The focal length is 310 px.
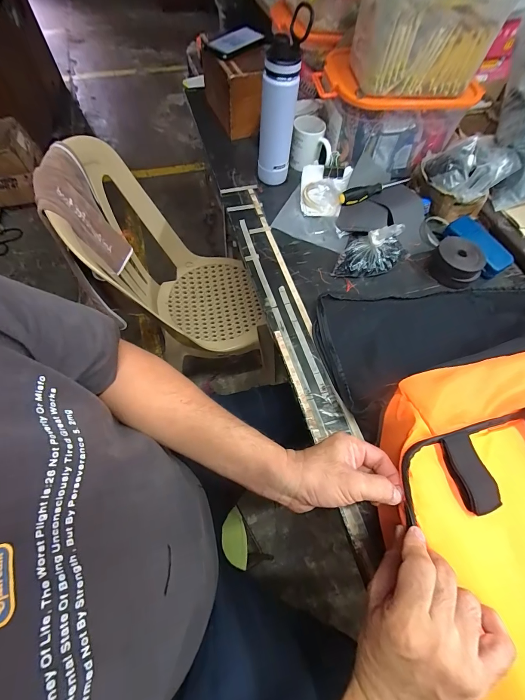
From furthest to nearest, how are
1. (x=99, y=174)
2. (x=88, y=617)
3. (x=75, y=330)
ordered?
(x=99, y=174) → (x=75, y=330) → (x=88, y=617)

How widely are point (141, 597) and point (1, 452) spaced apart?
152mm

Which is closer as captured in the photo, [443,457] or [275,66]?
[443,457]

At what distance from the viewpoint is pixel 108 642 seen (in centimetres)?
19.9

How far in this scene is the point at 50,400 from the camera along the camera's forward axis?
0.763ft

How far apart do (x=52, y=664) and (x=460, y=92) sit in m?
1.020

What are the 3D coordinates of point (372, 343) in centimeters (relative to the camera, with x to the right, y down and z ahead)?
(20.0, -1.2, 55.8)

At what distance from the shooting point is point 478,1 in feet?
1.720

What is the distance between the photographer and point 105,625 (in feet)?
0.667

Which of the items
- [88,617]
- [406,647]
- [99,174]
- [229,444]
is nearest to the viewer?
[88,617]

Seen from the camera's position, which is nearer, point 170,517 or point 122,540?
point 122,540

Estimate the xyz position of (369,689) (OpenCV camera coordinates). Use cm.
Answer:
(8.7, 27.5, 24.9)

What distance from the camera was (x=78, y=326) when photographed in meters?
0.305

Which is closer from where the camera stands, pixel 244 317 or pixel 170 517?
pixel 170 517

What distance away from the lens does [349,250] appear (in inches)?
25.17

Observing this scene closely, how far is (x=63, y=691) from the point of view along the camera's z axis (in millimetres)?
167

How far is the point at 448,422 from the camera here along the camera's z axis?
0.383m

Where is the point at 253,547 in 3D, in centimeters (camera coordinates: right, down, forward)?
(-2.7, 64.7, 101.0)

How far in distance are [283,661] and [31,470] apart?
20.38 inches

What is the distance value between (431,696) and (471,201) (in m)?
0.852

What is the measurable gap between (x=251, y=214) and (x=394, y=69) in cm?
38.6

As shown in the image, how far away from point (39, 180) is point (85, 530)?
62.2cm

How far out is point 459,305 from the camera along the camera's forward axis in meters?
0.611
